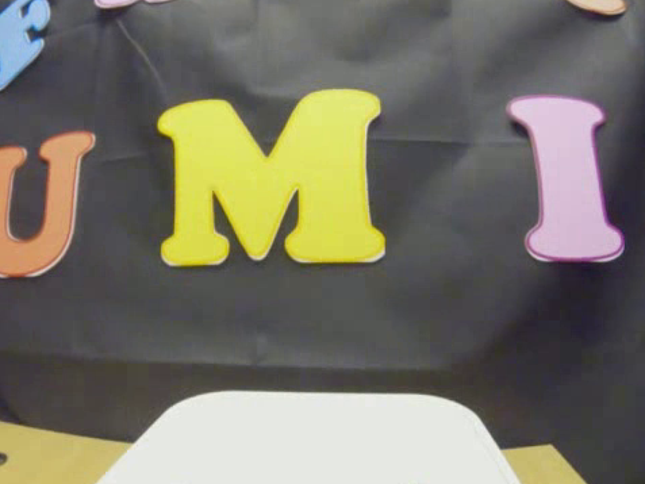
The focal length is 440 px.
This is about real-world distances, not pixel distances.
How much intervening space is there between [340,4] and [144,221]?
1.810ft

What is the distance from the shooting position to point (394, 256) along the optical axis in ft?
2.106

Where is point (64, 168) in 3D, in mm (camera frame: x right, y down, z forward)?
(-465, -178, 685)

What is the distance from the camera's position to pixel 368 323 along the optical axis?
0.640 m

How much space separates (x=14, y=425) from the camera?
663 mm

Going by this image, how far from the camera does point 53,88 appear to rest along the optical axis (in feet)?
2.269

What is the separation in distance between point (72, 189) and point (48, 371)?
1.278 feet

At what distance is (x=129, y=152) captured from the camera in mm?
685

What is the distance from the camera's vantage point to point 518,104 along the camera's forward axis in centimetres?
61.4

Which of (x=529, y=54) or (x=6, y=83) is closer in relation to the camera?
(x=529, y=54)

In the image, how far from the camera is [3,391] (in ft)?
2.222

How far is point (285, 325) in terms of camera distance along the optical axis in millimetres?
653

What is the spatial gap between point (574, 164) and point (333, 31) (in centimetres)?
45.6

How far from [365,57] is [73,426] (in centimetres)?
93.0

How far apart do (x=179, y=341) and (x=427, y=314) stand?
1.316ft

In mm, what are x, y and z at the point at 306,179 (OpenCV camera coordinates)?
(-24, -110, 656)

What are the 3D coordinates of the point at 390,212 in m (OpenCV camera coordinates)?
(0.101, -0.052, 0.645)

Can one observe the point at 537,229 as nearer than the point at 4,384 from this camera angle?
Yes

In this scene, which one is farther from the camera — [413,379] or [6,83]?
[6,83]

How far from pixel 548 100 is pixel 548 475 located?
0.690 meters

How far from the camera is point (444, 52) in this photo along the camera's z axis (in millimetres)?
646
